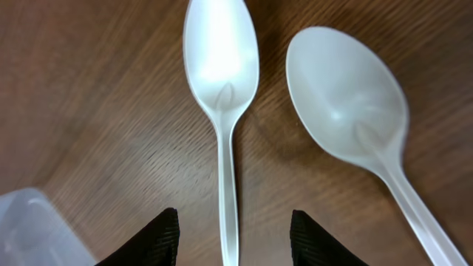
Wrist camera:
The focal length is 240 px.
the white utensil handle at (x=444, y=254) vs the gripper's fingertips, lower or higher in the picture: Lower.
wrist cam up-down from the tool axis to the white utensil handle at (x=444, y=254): 2 cm down.
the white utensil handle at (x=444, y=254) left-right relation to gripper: Right.
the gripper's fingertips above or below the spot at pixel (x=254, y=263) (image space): Above.
